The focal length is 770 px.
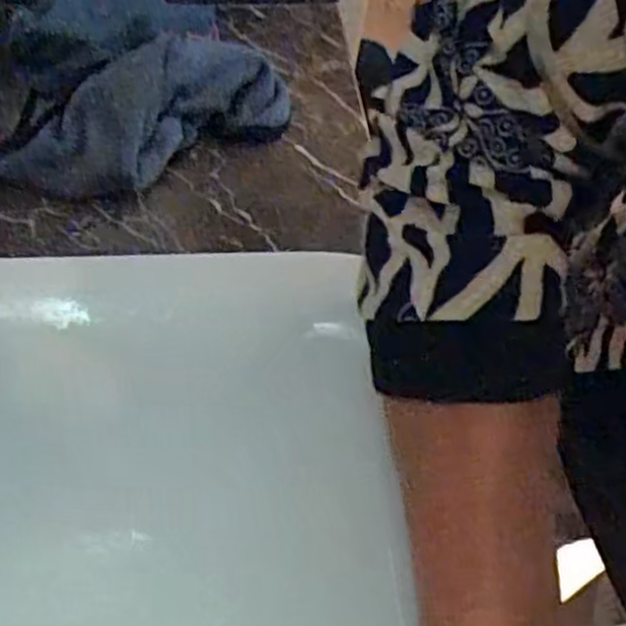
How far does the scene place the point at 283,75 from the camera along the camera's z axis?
1.915 feet

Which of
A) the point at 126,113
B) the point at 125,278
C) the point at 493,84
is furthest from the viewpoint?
the point at 126,113

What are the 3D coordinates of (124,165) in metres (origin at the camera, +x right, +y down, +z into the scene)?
(-0.126, -0.099, 0.504)

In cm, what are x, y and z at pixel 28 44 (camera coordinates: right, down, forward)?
(-19.7, -18.5, 51.0)

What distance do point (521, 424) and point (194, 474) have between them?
0.206 metres

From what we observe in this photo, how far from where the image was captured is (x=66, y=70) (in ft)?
1.685

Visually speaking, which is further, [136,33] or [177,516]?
[136,33]

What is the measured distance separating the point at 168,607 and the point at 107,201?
0.842 ft

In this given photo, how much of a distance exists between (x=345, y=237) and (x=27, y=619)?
0.297 metres

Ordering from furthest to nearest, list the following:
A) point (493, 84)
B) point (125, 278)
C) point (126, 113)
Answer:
1. point (126, 113)
2. point (125, 278)
3. point (493, 84)

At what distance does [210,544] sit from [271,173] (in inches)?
10.18

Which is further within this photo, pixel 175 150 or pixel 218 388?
pixel 175 150

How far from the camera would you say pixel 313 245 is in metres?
0.519

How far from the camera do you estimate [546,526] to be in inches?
8.47

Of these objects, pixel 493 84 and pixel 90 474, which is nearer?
pixel 493 84

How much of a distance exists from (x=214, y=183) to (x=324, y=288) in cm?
17.8

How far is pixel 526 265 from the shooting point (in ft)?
0.720

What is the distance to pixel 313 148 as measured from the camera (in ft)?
1.797

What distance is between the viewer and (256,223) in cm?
51.8

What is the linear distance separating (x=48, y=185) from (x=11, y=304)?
17.0 cm

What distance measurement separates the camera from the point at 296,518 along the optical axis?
0.388 m

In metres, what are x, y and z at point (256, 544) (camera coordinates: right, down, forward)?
(-0.028, 0.115, 0.387)

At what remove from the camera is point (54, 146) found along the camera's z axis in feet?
1.622
